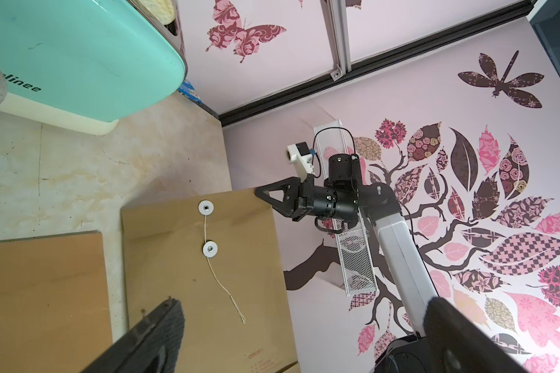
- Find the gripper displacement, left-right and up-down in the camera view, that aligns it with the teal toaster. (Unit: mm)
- 206 mm left, then 102 mm up
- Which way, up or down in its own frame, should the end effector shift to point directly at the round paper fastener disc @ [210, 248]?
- down
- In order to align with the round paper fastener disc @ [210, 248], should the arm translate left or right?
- left
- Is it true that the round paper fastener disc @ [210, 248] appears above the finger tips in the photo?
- yes
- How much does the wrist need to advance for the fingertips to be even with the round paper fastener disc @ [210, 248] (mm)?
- about 261 mm
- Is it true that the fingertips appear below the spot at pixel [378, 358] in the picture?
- no
